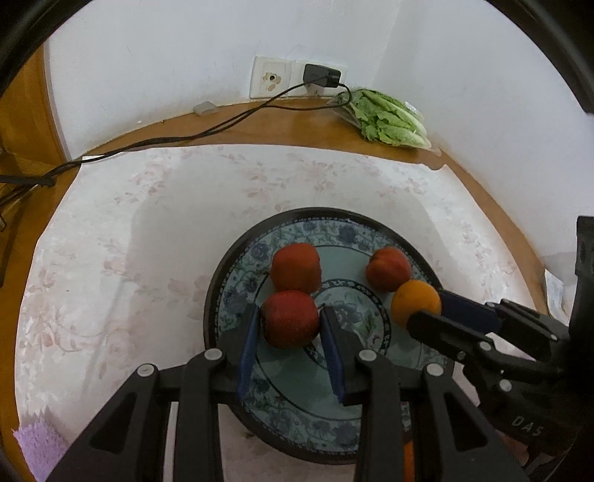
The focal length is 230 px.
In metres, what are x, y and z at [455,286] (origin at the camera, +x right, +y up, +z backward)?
(0.173, -0.033, -0.185)

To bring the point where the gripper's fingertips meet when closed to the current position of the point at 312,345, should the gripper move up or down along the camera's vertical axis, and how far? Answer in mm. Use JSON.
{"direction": "down", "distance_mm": 20}

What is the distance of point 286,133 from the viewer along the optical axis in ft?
0.97

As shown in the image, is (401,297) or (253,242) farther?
(253,242)

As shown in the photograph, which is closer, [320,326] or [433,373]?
[433,373]

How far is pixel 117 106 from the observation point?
20.4 cm

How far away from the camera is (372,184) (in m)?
0.25

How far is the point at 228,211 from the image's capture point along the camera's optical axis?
18.3 cm

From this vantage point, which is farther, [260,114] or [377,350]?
[260,114]

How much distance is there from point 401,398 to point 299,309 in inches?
2.47

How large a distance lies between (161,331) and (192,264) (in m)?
0.05

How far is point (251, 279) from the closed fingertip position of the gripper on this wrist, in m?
0.03

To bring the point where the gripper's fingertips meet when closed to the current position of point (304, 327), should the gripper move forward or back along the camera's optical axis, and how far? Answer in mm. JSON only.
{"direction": "back", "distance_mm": 25}

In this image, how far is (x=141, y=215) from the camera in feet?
0.54

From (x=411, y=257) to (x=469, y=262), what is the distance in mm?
121

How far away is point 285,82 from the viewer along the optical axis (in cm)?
35.7

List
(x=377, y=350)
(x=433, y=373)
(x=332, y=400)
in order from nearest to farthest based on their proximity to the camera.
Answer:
(x=433, y=373)
(x=332, y=400)
(x=377, y=350)

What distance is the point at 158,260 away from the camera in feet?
0.47

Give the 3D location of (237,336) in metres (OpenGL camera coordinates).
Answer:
(-0.021, -0.035, -0.090)

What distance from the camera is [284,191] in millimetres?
209

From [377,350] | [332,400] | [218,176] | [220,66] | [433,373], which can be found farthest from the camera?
[220,66]

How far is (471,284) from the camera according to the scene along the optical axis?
0.19m

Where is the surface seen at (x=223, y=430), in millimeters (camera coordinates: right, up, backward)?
(-35, -96, -92)

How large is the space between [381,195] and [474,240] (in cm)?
15.8

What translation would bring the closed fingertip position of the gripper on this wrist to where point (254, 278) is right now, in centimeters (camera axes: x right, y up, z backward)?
(-2.1, 1.9, -1.1)

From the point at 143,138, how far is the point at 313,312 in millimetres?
316

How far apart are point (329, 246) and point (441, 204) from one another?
219 millimetres
